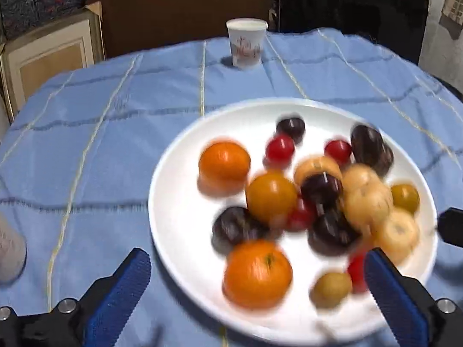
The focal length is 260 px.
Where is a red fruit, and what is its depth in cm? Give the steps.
Pixel: (339, 150)
Opposite edges: (328, 142), (350, 158)
Size in pixels = sqrt((350 - 328)^2 + (158 - 142)^2) = 27 px
Real size ≈ 2.7 cm
Distance = focal length * real size / size in pixels = 260 * 2.7 / 27 = 26.0 cm
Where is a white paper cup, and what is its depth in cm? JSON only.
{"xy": [247, 33], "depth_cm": 39.6}
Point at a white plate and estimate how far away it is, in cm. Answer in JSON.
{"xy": [183, 216], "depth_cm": 21.5}
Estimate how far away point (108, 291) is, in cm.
7.4
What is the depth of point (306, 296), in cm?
17.9
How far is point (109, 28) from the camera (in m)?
0.957
